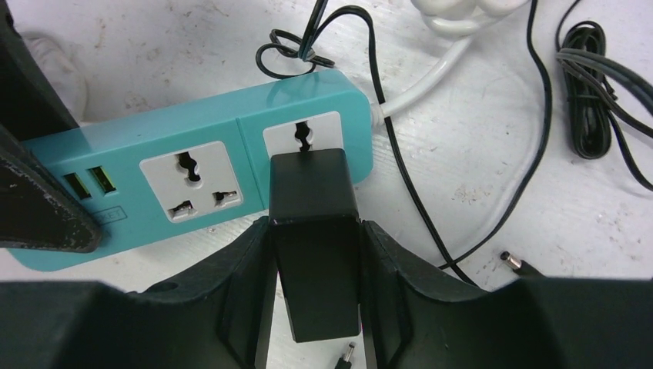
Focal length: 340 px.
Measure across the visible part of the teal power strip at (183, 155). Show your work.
Real size ≈ 5.5 cm
Edge pixels: (171, 106), (201, 227)
Size in pixels = √((201 - 171)² + (227 - 106)²) = 125 px
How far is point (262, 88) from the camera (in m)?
0.147
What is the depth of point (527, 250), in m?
0.177
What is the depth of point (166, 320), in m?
0.046
